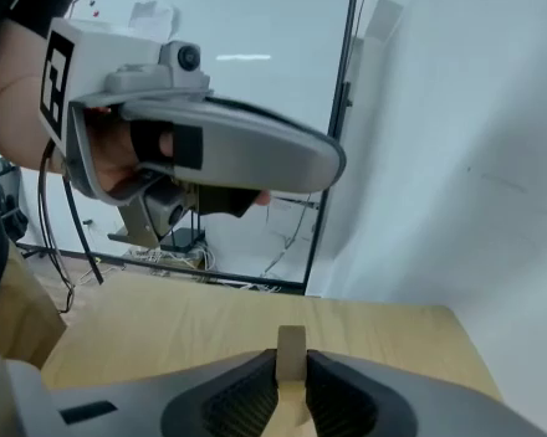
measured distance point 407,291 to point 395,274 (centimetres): 7
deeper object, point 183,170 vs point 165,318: point 165,318
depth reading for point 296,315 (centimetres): 22
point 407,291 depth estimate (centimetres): 39
